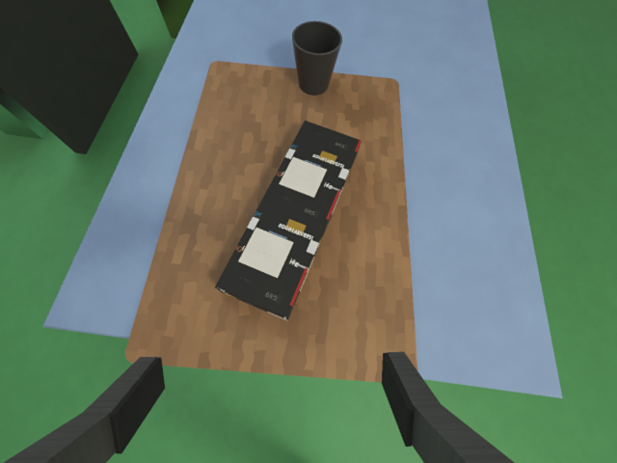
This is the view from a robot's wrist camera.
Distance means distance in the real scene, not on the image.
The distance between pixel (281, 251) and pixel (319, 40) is 33.9 cm.
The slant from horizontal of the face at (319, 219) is 0°.
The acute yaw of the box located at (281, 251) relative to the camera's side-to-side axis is 68°.
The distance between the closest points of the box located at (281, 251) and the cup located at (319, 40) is 8.0 cm.
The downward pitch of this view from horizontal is 68°.
